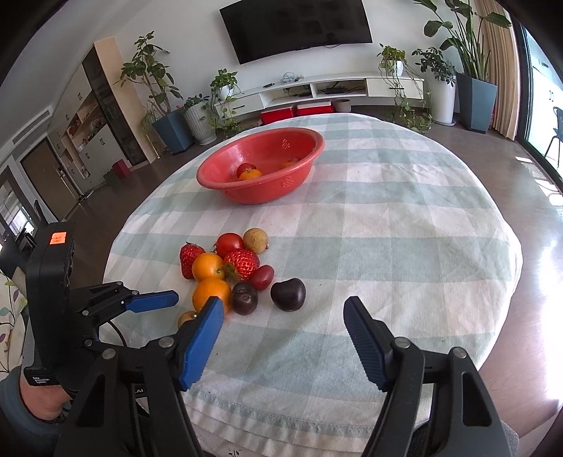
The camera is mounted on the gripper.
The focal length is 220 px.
1. Am I right that the brown fruit @ <255, 238> is wider than 6 centimeters? True or false?
false
2. Checking: how far is the brown fruit @ <255, 238> from the small oblong reddish fruit @ <263, 276>?
4.5 centimeters
3. i need the depth for the small oblong reddish fruit @ <263, 276>
20.0 centimeters
